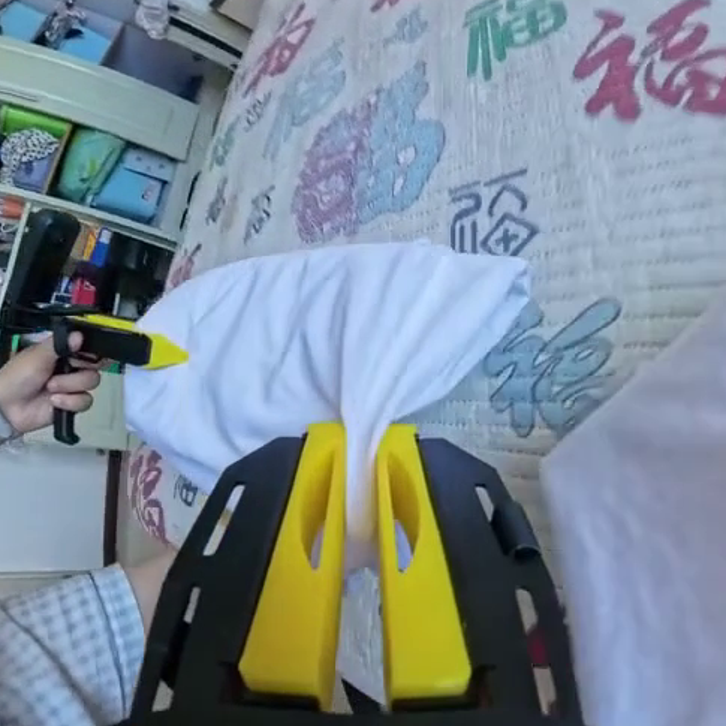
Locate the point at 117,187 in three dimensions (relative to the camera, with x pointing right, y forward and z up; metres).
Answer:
(-1.331, 2.020, 1.015)

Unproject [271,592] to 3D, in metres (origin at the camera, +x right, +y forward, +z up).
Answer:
(-0.016, 0.066, -0.040)

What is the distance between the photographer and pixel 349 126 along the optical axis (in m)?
0.41

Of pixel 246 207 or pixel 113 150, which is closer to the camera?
pixel 246 207

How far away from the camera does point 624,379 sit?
7.27 inches

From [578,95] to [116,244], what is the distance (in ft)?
7.37

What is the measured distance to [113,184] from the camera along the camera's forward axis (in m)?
2.00

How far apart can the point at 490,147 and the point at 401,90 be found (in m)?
0.14

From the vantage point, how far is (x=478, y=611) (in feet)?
0.20

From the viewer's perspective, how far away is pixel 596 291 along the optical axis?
20.4 centimetres

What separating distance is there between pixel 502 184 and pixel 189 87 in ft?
9.66

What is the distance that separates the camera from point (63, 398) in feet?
1.04

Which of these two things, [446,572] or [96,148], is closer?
[446,572]

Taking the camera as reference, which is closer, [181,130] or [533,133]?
[533,133]

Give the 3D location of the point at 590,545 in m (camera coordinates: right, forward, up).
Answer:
(0.078, 0.120, -0.059)

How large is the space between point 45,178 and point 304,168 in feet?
6.97

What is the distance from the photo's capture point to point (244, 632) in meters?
0.06

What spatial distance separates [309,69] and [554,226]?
476 millimetres

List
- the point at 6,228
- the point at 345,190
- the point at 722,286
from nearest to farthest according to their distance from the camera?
the point at 722,286, the point at 345,190, the point at 6,228

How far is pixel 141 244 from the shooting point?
6.626ft

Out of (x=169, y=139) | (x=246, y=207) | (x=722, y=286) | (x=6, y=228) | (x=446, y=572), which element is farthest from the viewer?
(x=169, y=139)

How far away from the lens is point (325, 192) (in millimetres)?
405

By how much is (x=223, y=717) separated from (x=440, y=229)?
29.9 cm
